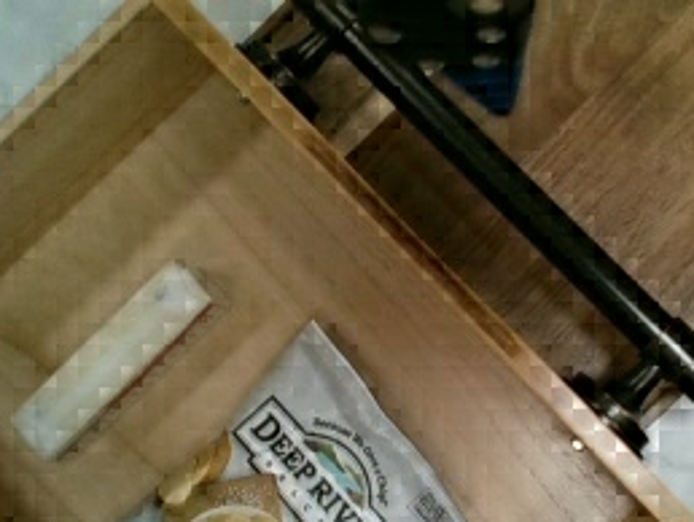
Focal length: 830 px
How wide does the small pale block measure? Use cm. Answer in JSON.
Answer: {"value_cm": 3.0}
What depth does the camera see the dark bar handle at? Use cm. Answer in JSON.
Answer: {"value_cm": 38.3}
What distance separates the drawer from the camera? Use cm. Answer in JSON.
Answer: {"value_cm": 44.9}
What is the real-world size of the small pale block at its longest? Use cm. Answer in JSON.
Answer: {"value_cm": 11.5}
